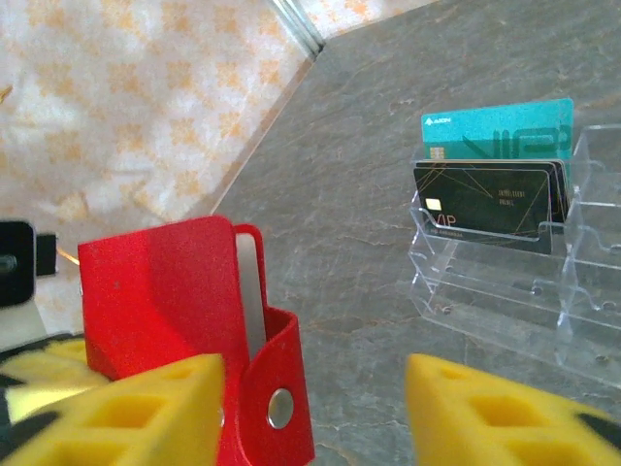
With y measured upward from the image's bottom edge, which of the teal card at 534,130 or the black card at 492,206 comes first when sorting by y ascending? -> The black card.
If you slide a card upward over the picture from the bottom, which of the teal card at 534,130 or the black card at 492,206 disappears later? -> The teal card.
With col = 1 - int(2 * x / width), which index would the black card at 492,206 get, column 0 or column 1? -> Column 0.
